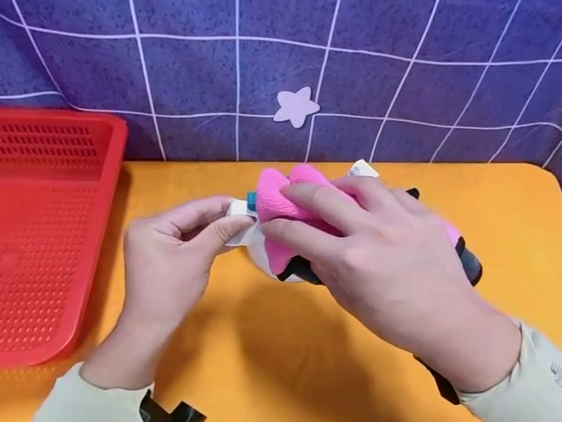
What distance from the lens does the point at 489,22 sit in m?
0.499

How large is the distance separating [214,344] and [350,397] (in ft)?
0.527

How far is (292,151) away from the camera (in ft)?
2.174

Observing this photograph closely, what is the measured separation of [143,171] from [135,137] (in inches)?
2.46

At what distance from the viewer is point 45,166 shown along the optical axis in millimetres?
618

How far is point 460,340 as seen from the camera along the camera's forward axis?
236mm

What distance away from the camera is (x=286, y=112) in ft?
1.977

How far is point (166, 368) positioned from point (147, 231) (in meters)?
0.206

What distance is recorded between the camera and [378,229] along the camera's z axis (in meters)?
0.240

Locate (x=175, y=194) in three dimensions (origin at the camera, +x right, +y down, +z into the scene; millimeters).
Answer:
(-144, -24, 622)

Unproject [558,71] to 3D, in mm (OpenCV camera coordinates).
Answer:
(388, -217, 587)

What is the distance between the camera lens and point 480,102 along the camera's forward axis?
0.586 m

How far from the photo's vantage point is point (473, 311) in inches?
9.46

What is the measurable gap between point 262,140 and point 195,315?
0.292 m

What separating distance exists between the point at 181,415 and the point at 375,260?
230mm

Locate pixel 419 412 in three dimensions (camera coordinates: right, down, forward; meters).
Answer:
(0.145, 0.235, 0.424)

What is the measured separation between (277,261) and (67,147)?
1.392ft

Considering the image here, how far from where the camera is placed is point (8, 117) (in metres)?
0.580
